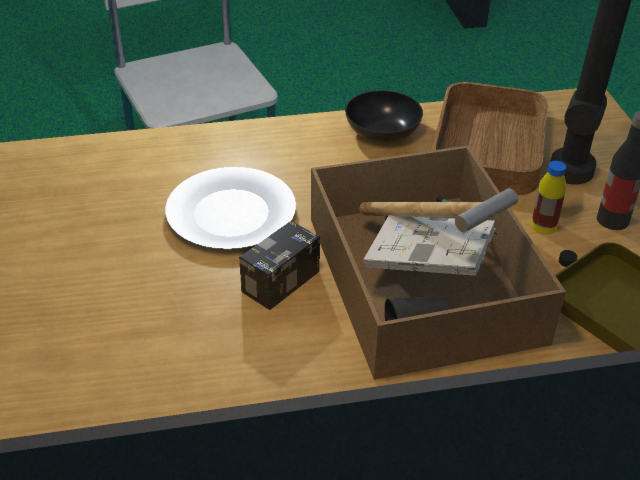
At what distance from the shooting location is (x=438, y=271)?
142.5 centimetres

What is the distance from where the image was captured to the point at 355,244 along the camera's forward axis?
5.377 ft

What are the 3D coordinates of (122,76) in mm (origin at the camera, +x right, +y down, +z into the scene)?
(-650, -538, 2984)

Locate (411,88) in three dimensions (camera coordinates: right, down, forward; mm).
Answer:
(386, -639, 3824)

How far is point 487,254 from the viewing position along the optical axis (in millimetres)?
1623

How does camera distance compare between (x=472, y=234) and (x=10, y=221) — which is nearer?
(x=472, y=234)

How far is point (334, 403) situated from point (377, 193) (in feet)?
2.08

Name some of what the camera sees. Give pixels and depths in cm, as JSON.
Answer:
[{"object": "plate", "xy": [230, 207], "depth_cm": 171.4}, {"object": "hammer", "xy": [446, 209], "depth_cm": 142.8}]

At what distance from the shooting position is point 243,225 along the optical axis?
5.493 ft

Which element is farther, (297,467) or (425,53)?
(425,53)

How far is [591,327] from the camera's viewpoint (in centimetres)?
147.6

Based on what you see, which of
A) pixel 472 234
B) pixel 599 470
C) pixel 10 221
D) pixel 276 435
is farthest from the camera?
pixel 10 221

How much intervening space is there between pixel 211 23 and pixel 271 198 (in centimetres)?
271.2

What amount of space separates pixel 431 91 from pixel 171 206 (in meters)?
2.31

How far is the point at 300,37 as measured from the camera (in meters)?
4.15

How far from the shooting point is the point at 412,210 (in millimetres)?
1501

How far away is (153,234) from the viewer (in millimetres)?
1658

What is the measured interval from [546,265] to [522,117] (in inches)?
24.44
